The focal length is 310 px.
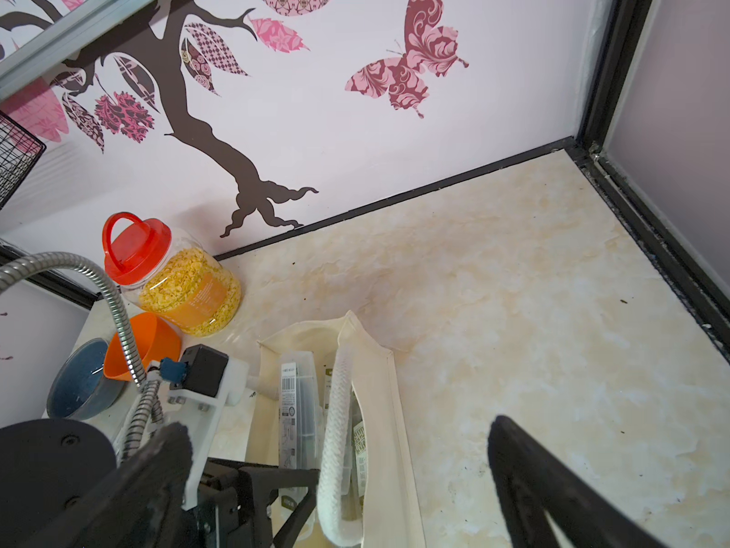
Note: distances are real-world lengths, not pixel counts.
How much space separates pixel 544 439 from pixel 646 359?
0.466 ft

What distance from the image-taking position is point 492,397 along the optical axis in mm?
396

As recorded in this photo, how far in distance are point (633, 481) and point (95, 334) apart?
39.33 inches

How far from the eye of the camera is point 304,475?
0.256 m

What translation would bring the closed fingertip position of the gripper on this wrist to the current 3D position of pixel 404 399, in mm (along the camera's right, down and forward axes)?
(59, 109, 327)

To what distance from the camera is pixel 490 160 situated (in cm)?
60.3

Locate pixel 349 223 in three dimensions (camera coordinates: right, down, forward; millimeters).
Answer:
(-34, -96, 622)

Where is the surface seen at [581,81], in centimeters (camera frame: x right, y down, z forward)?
(34.2, -28.6, 51.1)

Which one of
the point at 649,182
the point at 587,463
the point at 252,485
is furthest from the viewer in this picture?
the point at 649,182

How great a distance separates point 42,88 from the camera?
1.434 feet

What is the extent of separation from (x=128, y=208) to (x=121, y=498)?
2.389 feet

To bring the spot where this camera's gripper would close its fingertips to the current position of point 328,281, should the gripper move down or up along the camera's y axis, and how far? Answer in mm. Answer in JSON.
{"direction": "up", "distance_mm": 35}

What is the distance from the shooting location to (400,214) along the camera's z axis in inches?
23.42

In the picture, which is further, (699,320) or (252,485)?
(699,320)

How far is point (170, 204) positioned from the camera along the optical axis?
61.1 cm

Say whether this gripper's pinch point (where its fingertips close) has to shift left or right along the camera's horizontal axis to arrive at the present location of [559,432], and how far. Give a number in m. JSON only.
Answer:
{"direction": "right", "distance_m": 0.219}

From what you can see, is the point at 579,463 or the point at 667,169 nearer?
the point at 579,463

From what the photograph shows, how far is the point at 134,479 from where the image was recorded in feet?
0.226

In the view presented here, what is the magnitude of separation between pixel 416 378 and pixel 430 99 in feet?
1.338

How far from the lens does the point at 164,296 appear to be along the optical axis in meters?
0.473

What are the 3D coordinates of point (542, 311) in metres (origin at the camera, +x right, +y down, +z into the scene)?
(0.234, 0.046, 0.432)

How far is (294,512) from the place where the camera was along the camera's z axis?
24.2 cm

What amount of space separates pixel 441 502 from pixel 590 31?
0.618 metres

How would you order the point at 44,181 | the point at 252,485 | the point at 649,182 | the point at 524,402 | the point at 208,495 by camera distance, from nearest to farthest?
the point at 208,495 < the point at 252,485 < the point at 524,402 < the point at 649,182 < the point at 44,181

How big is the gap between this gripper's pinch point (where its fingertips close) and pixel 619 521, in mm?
65

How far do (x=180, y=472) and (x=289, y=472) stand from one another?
0.598 feet

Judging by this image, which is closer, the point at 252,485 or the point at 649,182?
the point at 252,485
